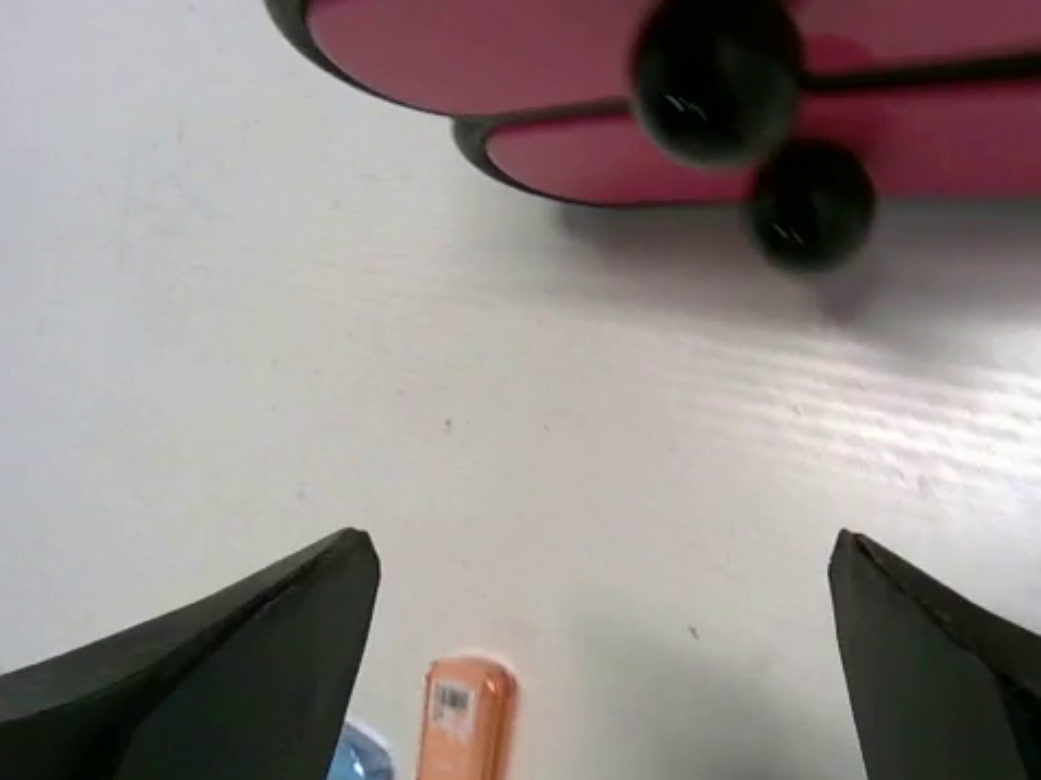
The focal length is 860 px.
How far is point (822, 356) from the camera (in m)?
0.23
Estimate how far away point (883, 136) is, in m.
0.18
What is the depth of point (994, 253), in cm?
21.0
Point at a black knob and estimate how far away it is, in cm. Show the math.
Pixel: (717, 53)
Endpoints: (630, 71), (798, 71)
Size in pixels = 798 − 630 = 168 px
Physical size ≈ 2.8 cm
Depth = focal length × physical size ÷ size in pixels = 860 × 2.8 ÷ 168 = 14.3 cm
